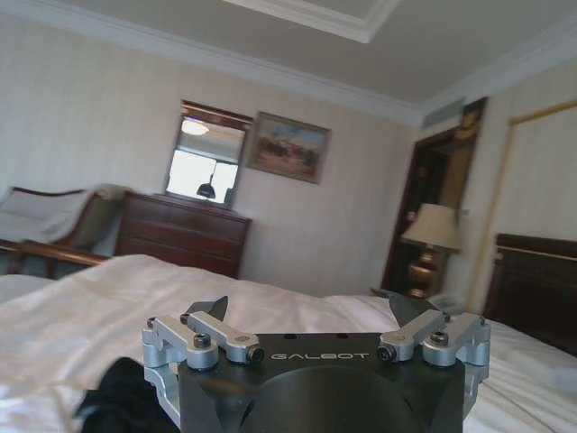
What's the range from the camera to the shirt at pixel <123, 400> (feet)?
1.7 feet
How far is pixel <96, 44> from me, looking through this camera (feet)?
11.3 feet
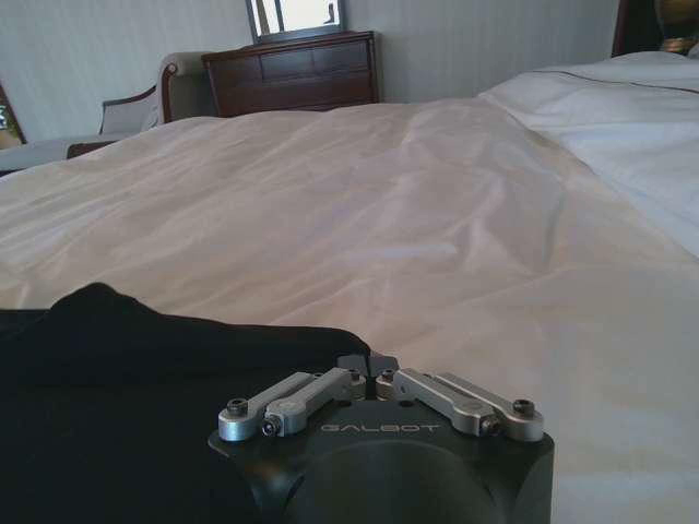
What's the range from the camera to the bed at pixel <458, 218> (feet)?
1.5 feet
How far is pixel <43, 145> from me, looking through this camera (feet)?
10.9 feet
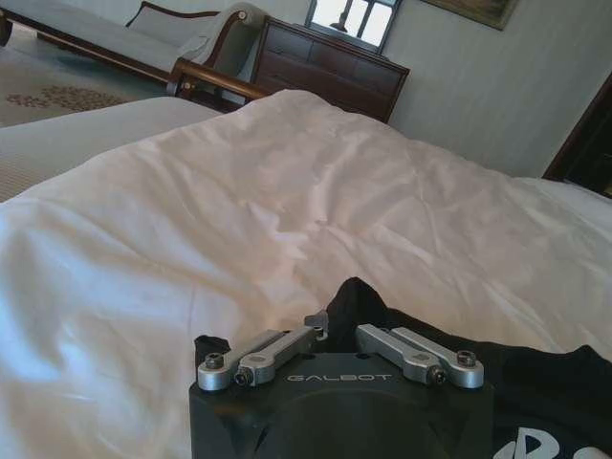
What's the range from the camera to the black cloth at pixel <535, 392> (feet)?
0.9 feet
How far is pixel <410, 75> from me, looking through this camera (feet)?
10.5 feet
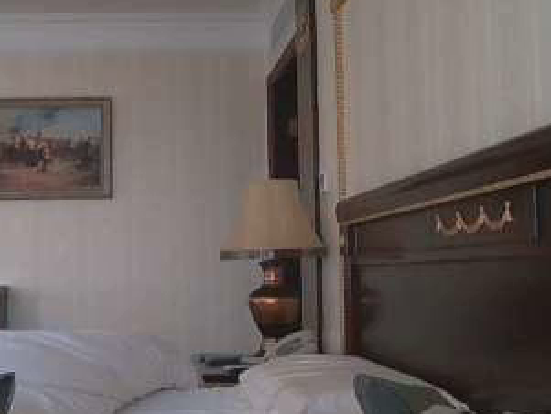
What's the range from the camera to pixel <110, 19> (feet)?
13.7 feet
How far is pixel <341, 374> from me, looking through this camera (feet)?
6.1 feet
